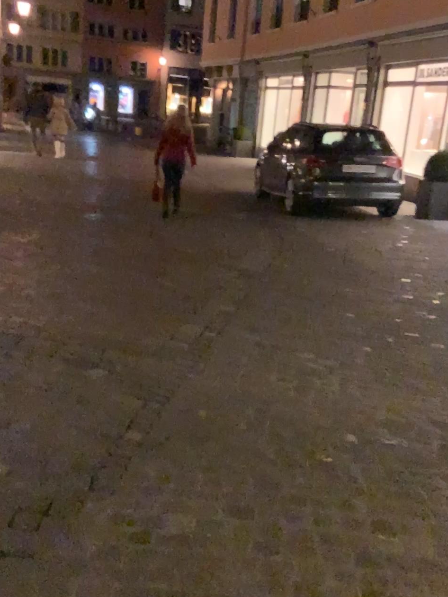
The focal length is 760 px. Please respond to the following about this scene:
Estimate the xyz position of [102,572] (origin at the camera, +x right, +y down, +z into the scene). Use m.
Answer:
(-0.37, 0.84, 2.28)

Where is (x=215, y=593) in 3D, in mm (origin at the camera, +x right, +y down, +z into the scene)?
(-25, 869, 2194)

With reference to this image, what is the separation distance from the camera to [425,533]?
256 centimetres

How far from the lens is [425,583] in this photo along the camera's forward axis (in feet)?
7.47

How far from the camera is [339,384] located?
4.02 metres

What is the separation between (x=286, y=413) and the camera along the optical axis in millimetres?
3585

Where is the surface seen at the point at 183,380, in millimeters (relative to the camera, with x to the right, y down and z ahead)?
(-212, 434, 3963)

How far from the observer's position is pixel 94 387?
3.76 meters

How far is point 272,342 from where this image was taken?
4.75 metres

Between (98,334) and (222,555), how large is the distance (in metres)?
2.46

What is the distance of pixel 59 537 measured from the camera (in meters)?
2.45

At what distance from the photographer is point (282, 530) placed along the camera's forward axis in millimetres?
2550

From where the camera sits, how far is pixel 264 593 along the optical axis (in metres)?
2.20
